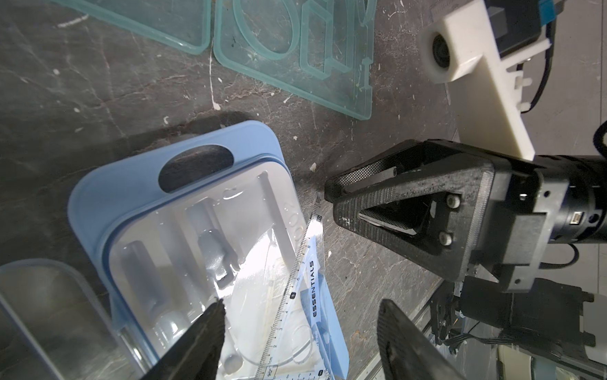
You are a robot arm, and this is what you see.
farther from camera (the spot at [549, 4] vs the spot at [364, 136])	the spot at [364, 136]
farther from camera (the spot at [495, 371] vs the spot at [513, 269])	the spot at [495, 371]
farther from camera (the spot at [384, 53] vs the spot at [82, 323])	the spot at [384, 53]
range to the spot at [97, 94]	9.8 centimeters
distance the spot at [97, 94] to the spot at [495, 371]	94.4 centimeters
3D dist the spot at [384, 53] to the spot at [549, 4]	14.8 centimeters
